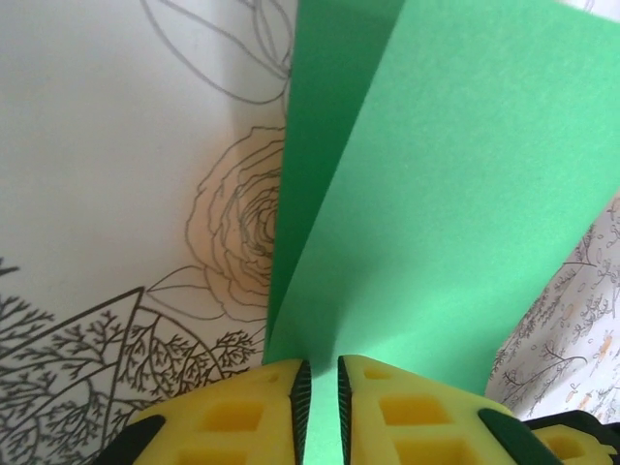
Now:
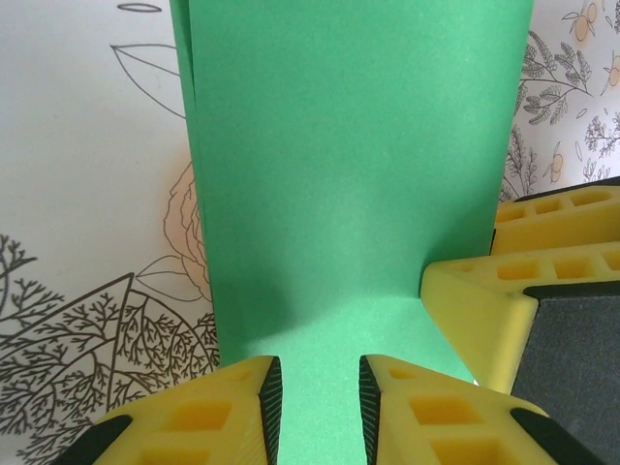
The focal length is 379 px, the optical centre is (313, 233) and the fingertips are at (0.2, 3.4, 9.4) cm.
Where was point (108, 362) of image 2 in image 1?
[106, 390]
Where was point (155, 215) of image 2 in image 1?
[176, 216]
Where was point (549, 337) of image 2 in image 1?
out of view
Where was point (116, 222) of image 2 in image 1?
[127, 223]
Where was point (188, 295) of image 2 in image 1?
[208, 313]
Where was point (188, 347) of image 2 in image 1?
[203, 370]
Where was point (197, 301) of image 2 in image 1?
[217, 319]
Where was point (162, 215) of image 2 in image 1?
[185, 216]
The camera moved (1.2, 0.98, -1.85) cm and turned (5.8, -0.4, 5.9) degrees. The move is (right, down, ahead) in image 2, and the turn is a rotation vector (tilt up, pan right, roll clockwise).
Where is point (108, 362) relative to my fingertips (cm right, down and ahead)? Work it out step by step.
In image 1: (106, 390)
Lens distortion: small
Without the rotation = (106, 390) rotated by (-5.8, 0.4, -5.9) degrees = (119, 458)
Disparity in y = 458 − 362 = 96 px
Pixels from centre = 458 − 233 = 225 px
Depth = (focal length × move down − pixels from centre × move ahead) / disparity = (379 × 0.98 − 225 × (-1.85)) / 96 = (371.42 − (-416.25)) / 96 = 787.67 / 96 = 8.2 cm
Right of the camera = (x − centre x) × depth / focal length = (108 − 313) × 8.2 / 379 = -4.4 cm
Down from the camera = (y − centre y) × depth / focal length = (362 − 233) × 8.2 / 379 = 2.8 cm
Offset = (right, down, depth) − fingertips = (-4.4, 2.8, 8.2) − (0.2, 3.4, 9.4) = (-4.6, -0.6, -1.2) cm
Between the fingers? maybe
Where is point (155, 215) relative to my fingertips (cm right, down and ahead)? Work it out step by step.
In image 1: (176, 216)
Lens distortion: small
Without the rotation = (176, 216) rotated by (-5.8, 0.4, -5.9) degrees = (180, 268)
Disparity in y = 268 − 215 = 53 px
Pixels from centre = 268 − 233 = 35 px
Depth = (focal length × move down − pixels from centre × move ahead) / disparity = (379 × 0.98 − 35 × (-1.85)) / 53 = (371.42 − (-64.75)) / 53 = 436.17 / 53 = 8.2 cm
Right of the camera = (x − centre x) × depth / focal length = (155 − 313) × 8.2 / 379 = -3.4 cm
Down from the camera = (y − centre y) × depth / focal length = (215 − 233) × 8.2 / 379 = -0.4 cm
Offset = (right, down, depth) − fingertips = (-3.4, -0.4, 8.2) − (0.2, 3.4, 9.4) = (-3.6, -3.8, -1.2) cm
Between the fingers? no
